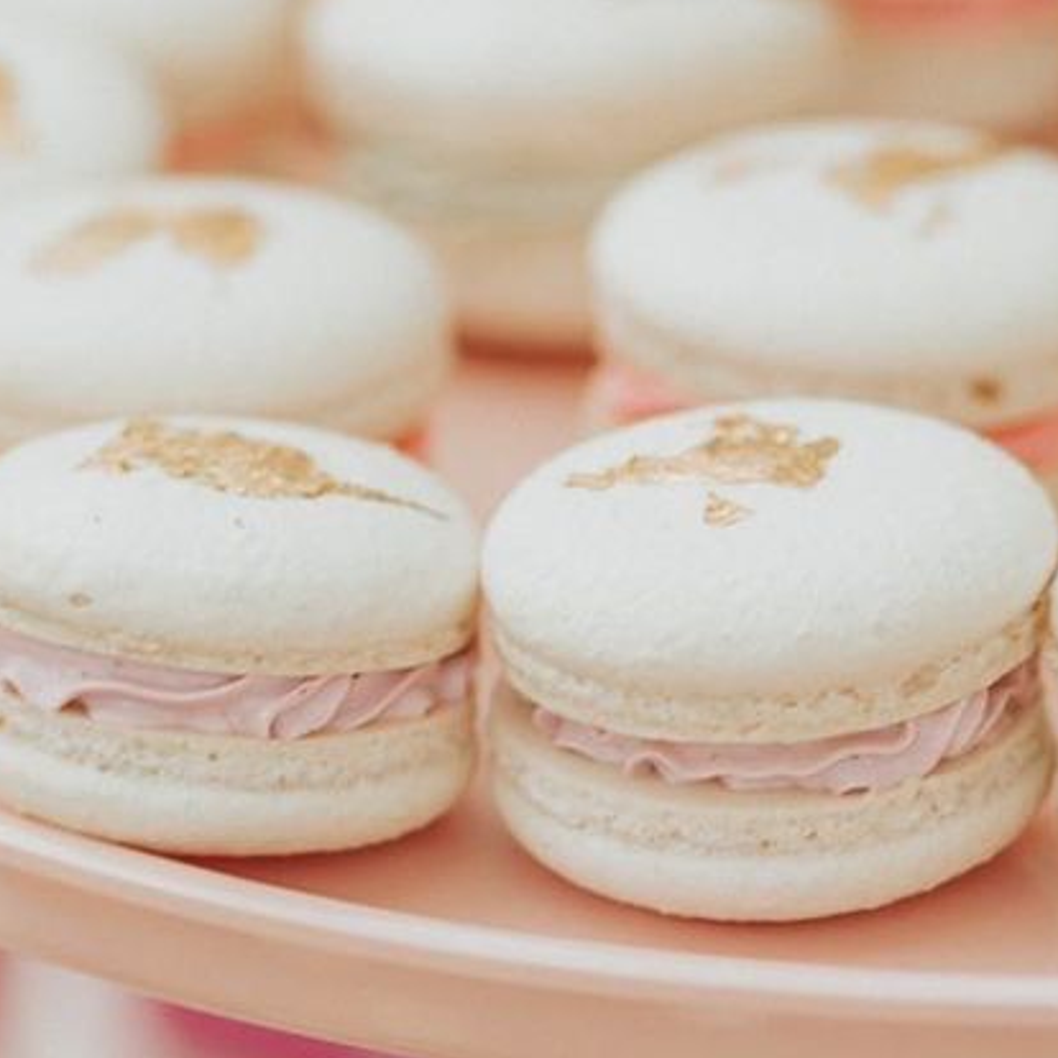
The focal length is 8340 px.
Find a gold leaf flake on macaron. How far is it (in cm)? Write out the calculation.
Pixel: (241, 466)
Opposite edges: (106, 440), (435, 504)
Apparent size = √((435 - 106)² + (504 - 440)²) = 335 px
Actual size ≈ 2.6 cm
Distance from the camera = focal length · actual size / apparent size = 8340 · 2.6 / 335 = 64.7 cm
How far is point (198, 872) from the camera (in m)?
0.63
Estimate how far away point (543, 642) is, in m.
0.63
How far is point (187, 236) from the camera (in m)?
0.69
